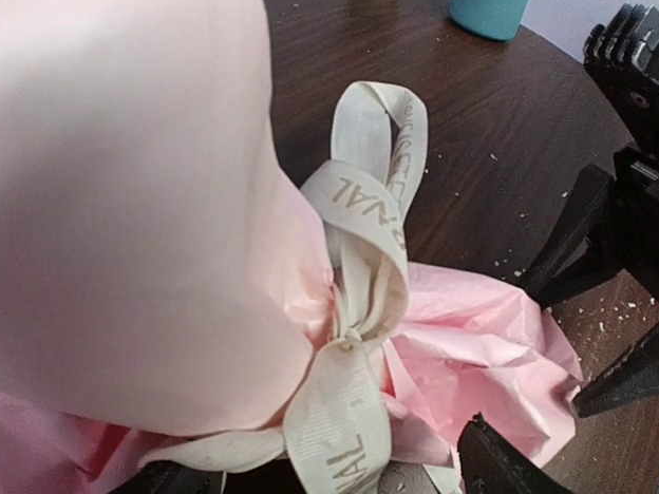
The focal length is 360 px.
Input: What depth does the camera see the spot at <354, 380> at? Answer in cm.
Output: 8.5 cm
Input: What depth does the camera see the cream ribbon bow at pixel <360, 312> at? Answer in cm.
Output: 9.9 cm
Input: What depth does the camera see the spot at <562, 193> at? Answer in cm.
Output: 24.1 cm
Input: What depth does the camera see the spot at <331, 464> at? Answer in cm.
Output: 7.7 cm
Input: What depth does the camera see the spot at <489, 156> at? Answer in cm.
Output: 24.9 cm
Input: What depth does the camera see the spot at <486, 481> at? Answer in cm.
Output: 7.1 cm
